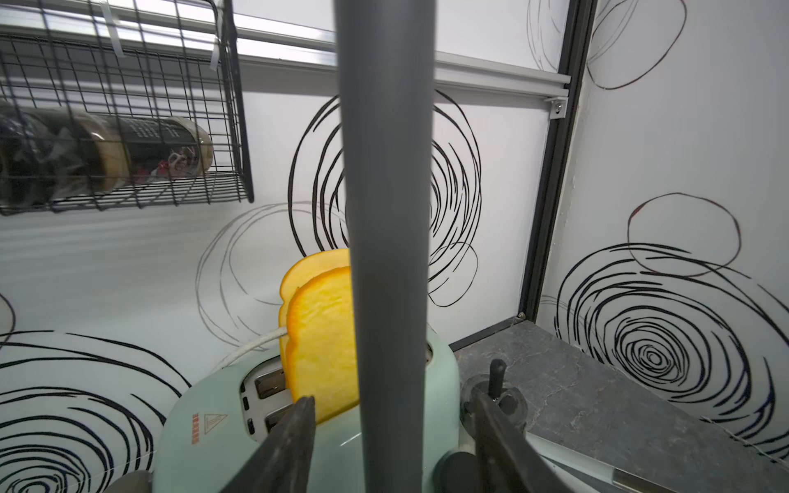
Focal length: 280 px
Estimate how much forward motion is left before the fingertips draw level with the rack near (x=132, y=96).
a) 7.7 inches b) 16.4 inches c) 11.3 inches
a
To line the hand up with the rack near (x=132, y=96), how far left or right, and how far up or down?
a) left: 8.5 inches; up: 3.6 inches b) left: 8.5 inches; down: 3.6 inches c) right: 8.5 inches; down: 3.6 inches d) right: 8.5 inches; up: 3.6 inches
a
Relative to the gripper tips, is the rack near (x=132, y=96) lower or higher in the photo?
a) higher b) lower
a
